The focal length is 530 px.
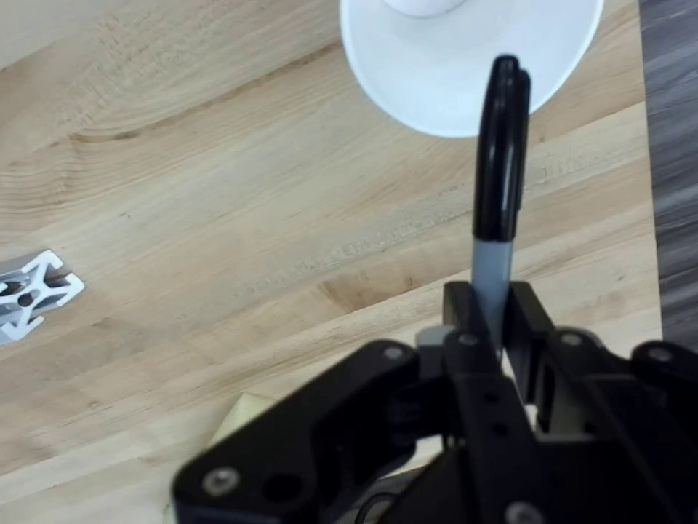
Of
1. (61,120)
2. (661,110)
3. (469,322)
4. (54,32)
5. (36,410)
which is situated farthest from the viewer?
(661,110)

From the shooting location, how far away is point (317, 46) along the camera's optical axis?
0.287 m

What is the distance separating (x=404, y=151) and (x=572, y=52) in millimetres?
153

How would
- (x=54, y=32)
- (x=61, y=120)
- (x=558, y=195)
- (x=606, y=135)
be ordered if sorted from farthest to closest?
(x=558, y=195)
(x=606, y=135)
(x=61, y=120)
(x=54, y=32)

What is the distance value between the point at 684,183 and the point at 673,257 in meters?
0.296

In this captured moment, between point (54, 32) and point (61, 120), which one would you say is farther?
point (61, 120)

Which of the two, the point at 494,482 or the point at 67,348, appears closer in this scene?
the point at 494,482

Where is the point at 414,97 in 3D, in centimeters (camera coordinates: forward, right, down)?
(20.8, 2.6, -6.5)

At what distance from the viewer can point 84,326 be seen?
417 mm

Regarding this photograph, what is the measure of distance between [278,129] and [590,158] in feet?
0.665

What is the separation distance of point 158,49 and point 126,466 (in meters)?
0.436

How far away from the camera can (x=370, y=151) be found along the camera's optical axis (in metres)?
0.330

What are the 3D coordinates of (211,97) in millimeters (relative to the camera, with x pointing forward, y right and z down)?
(303, -75, -91)

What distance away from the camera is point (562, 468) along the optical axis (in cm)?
8.5

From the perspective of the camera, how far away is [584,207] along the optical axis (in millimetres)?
370

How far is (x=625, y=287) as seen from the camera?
1.412ft

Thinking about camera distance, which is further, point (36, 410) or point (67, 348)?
point (36, 410)

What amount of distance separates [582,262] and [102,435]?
1.494 ft

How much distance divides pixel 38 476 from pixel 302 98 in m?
0.487

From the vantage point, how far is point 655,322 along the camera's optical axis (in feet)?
1.537

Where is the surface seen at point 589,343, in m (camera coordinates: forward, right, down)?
(0.122, 0.057, 0.019)

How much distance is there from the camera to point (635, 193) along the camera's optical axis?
0.365 m

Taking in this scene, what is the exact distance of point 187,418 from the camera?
50.8 cm
